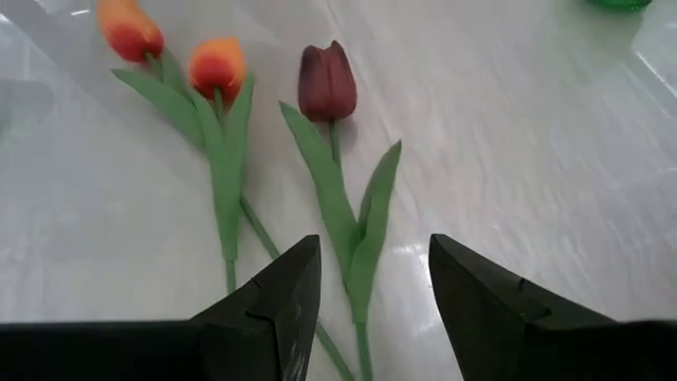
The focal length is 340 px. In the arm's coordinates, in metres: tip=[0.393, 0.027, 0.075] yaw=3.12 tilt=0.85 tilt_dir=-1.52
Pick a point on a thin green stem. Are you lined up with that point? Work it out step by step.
Thin green stem: at (361, 326)
Spot straight below the gripper: (376, 297)
Offset right in the image ≈ -0.008 m
Offset up in the image ≈ -0.014 m
Image right, in the arm's axes = (cos(yaw), sin(yaw)) = (cos(3.12), sin(3.12)) = (-1.000, 0.022)
Image up, in the arm's axes = (-sin(yaw), cos(yaw)) = (-0.022, -1.000)
Move = offset right · image right + offset up · image up = -0.008 · (-1.000, 0.022) + (-0.014) · (-0.022, -1.000) = (0.008, 0.014) m
Goal = tip + move = (0.393, 0.027) + (0.008, 0.014) = (0.401, 0.041) m
Length of the move = √(0.008² + 0.014²) = 0.016 m
Lined up (within 0.02 m)? 0.016 < 0.02, so yes
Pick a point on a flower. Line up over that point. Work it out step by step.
Flower: at (328, 91)
Spot straight below the gripper: (376, 297)
Offset right in the image ≈ -0.022 m
Offset up in the image ≈ 0.109 m
Image right, in the arm's axes = (cos(yaw), sin(yaw)) = (cos(3.12), sin(3.12)) = (-1.000, 0.022)
Image up, in the arm's axes = (-sin(yaw), cos(yaw)) = (-0.022, -1.000)
Move = offset right · image right + offset up · image up = -0.022 · (-1.000, 0.022) + 0.109 · (-0.022, -1.000) = (0.020, -0.109) m
Goal = tip + move = (0.393, 0.027) + (0.020, -0.109) = (0.413, -0.082) m
Length of the move = √(0.020² + (-0.109)²) = 0.111 m
Lined up to begin with (within 0.02 m)? 0.111 ≥ 0.02, so no
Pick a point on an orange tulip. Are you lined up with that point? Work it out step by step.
Orange tulip: at (130, 31)
Spot straight below the gripper: (376, 297)
Offset right in the image ≈ -0.158 m
Offset up in the image ≈ 0.169 m
Image right, in the arm's axes = (cos(yaw), sin(yaw)) = (cos(3.12), sin(3.12)) = (-1.000, 0.022)
Image up, in the arm's axes = (-sin(yaw), cos(yaw)) = (-0.022, -1.000)
Move = offset right · image right + offset up · image up = -0.158 · (-1.000, 0.022) + 0.169 · (-0.022, -1.000) = (0.154, -0.172) m
Goal = tip + move = (0.393, 0.027) + (0.154, -0.172) = (0.547, -0.145) m
Length of the move = √(0.154² + (-0.172)²) = 0.231 m
Lined up (within 0.02 m)? 0.231 ≥ 0.02, so no
